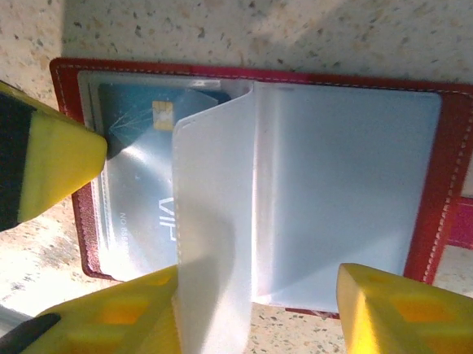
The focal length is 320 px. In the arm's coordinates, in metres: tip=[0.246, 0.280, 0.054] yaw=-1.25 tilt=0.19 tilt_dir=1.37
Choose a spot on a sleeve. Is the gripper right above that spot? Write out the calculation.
Sleeve: at (216, 207)
Where the gripper would land: (280, 218)
Error right in the image ≈ -0.014 m
Error up in the image ≈ 0.021 m
Image right, in the arm's axes = (cos(yaw), sin(yaw)) = (cos(-1.25), sin(-1.25)) = (0.315, -0.949)
Image up, in the arm's axes = (-sin(yaw), cos(yaw)) = (0.949, 0.315)
Move = error right × image right + error up × image up = -0.014 × (0.315, -0.949) + 0.021 × (0.949, 0.315) = (0.016, 0.020) m
New position = tip + move = (0.246, 0.280) + (0.016, 0.020) = (0.262, 0.300) m
Distance to move = √(0.016² + 0.020²) = 0.026 m
Lined up (within 0.02 m)? 0.026 ≥ 0.02, so no
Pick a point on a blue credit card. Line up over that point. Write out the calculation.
Blue credit card: at (135, 138)
Where the gripper would land: (280, 218)
Error right in the image ≈ -0.056 m
Error up in the image ≈ 0.030 m
Image right, in the arm's axes = (cos(yaw), sin(yaw)) = (cos(-1.25), sin(-1.25)) = (0.315, -0.949)
Image up, in the arm's axes = (-sin(yaw), cos(yaw)) = (0.949, 0.315)
Move = error right × image right + error up × image up = -0.056 × (0.315, -0.949) + 0.030 × (0.949, 0.315) = (0.011, 0.063) m
New position = tip + move = (0.246, 0.280) + (0.011, 0.063) = (0.257, 0.343) m
Distance to move = √(0.011² + 0.063²) = 0.064 m
Already lined up (within 0.02 m)? 0.064 ≥ 0.02, so no
